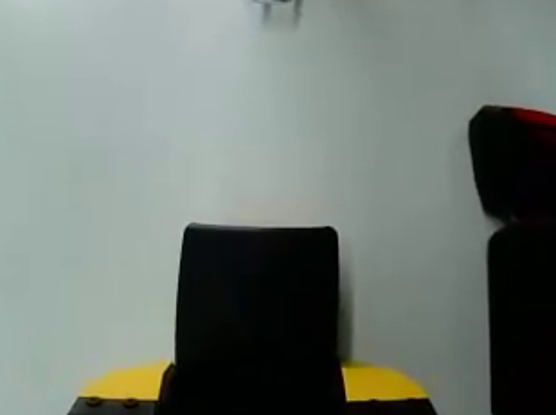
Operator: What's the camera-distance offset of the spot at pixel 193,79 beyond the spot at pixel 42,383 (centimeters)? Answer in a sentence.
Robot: Along the depth axis, the spot at pixel 193,79 lies beyond the spot at pixel 42,383 by 5.2cm.
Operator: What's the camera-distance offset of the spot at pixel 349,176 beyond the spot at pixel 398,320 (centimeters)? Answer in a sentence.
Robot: Along the depth axis, the spot at pixel 349,176 lies beyond the spot at pixel 398,320 by 2.1cm.
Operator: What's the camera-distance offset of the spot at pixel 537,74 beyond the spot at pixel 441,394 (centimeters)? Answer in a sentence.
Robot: Along the depth axis, the spot at pixel 537,74 lies beyond the spot at pixel 441,394 by 5.3cm.
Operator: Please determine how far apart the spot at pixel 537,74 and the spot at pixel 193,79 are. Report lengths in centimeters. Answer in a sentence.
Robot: Between the spot at pixel 537,74 and the spot at pixel 193,79, the distance is 19.6cm.
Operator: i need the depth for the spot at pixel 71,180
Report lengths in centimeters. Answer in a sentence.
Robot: The camera is separated from the spot at pixel 71,180 by 16.0cm.
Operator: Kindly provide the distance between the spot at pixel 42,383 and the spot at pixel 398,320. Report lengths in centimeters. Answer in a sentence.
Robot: Taking depth into account, the spot at pixel 42,383 and the spot at pixel 398,320 are 14.7cm apart.
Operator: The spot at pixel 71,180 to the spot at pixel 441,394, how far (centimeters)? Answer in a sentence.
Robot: Taking depth into account, the spot at pixel 71,180 and the spot at pixel 441,394 are 18.4cm apart.
